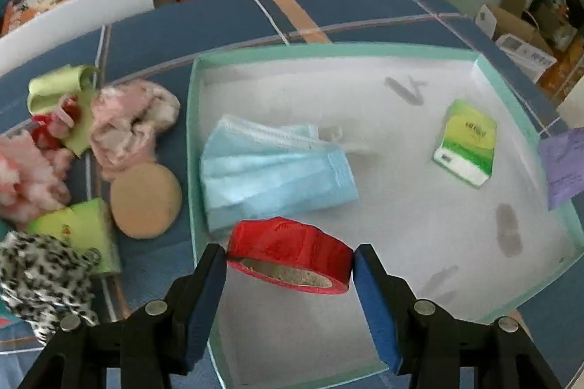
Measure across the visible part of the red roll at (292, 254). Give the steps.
True size ≈ 5.0 cm
Opposite edges: (229, 238), (351, 270)
Size in the image = sqrt((351 - 229)^2 + (270 - 238)^2) = 126 px
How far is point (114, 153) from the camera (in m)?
0.182
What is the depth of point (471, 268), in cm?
17.3
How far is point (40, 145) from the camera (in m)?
0.183
